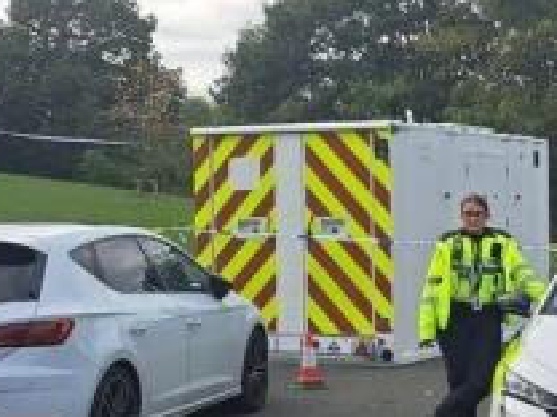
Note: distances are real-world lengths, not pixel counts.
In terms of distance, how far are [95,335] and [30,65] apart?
6285 cm

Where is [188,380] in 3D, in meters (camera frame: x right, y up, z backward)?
(-0.59, -1.16, -9.17)

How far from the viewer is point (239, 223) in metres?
14.1

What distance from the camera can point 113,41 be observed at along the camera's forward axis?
7382 cm

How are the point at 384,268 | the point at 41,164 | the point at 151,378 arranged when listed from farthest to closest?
the point at 41,164
the point at 384,268
the point at 151,378

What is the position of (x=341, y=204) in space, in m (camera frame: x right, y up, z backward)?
(0.64, 0.04, -13.52)

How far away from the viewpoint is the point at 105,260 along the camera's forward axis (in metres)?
8.46

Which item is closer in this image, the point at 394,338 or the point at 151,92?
the point at 394,338

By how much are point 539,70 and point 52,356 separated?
2834cm

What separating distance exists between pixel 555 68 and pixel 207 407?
85.8ft

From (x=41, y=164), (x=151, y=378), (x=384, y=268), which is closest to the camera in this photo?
(x=151, y=378)

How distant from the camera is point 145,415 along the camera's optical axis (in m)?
8.42

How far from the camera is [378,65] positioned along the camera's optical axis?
42439 mm

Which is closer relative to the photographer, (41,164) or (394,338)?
(394,338)

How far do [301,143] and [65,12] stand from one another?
61082mm

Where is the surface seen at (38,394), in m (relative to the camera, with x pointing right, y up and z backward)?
(-1.23, -0.98, -7.28)

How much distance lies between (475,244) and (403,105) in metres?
30.8

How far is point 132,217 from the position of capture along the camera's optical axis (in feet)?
117

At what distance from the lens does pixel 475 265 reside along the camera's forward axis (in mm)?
8514

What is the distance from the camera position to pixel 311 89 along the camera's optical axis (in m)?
43.6

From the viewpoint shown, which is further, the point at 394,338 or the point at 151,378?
the point at 394,338

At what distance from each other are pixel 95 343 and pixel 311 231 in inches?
241

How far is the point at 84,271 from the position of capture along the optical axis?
8040mm
